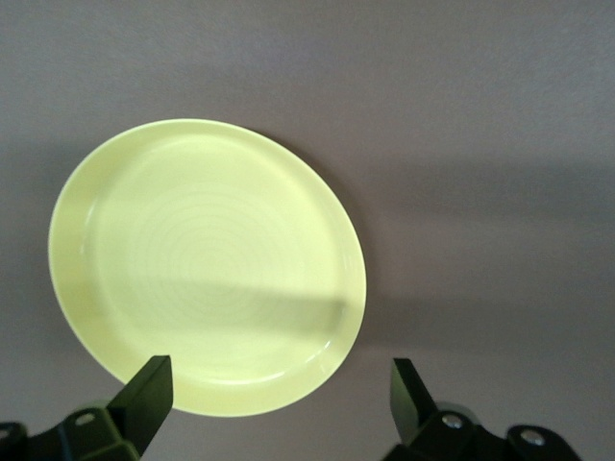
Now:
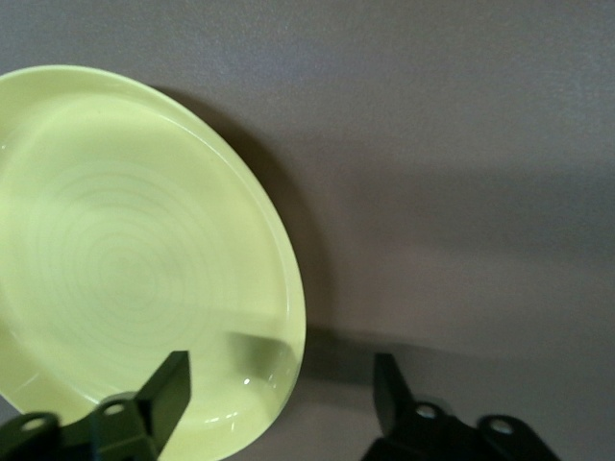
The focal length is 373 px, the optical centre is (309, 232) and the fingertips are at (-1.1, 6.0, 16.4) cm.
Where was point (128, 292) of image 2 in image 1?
[214, 282]
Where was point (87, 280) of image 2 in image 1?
[179, 277]
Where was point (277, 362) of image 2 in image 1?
[342, 318]
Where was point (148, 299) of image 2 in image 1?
[231, 285]
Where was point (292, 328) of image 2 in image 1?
[353, 293]
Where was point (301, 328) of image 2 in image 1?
[362, 291]
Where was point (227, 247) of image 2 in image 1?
[298, 237]
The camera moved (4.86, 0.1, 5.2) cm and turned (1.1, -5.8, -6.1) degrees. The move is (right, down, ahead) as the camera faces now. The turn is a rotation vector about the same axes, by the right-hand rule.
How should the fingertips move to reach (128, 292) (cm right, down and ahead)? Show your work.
In image 1: (214, 282)
Lens distortion: small
Corrected for the turn = (214, 282) rotated by (-1.1, 5.8, 6.1) degrees = (248, 280)
Disparity in x = 248 - 128 = 120 px
Pixels from centre = 248 - 309 = -61 px
Depth = (focal length × move right - pixels from centre × move ahead) / disparity = (373 × 4.86 - (-61) × 5.2) / 120 = (1812.78 - (-317.2)) / 120 = 2129.98 / 120 = 17.7 cm
Right of the camera = (x - centre x) × depth / focal length = (128 - 309) × 17.7 / 373 = -8.6 cm
Down from the camera = (y - centre y) × depth / focal length = (292 - 232) × 17.7 / 373 = 2.8 cm
From the fingertips = (right, down, depth) - fingertips = (-8.6, 2.8, 17.7) - (-1.1, 6.0, 16.4) = (-7.5, -3.2, 1.3) cm
Between the fingers? no
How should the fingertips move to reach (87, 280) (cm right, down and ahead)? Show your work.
In image 1: (179, 277)
Lens distortion: small
Corrected for the turn = (179, 277) rotated by (-1.1, 5.8, 6.1) degrees = (215, 271)
Disparity in x = 215 - 87 = 128 px
Pixels from centre = 215 - 309 = -94 px
Depth = (focal length × move right - pixels from centre × move ahead) / disparity = (373 × 4.86 - (-94) × 5.2) / 128 = (1812.78 - (-488.8)) / 128 = 2301.58 / 128 = 18.0 cm
Right of the camera = (x - centre x) × depth / focal length = (87 - 309) × 18.0 / 373 = -10.7 cm
Down from the camera = (y - centre y) × depth / focal length = (280 - 232) × 18.0 / 373 = 2.3 cm
From the fingertips = (right, down, depth) - fingertips = (-10.7, 2.3, 18.0) - (-1.1, 6.0, 16.4) = (-9.6, -3.7, 1.6) cm
Between the fingers? no
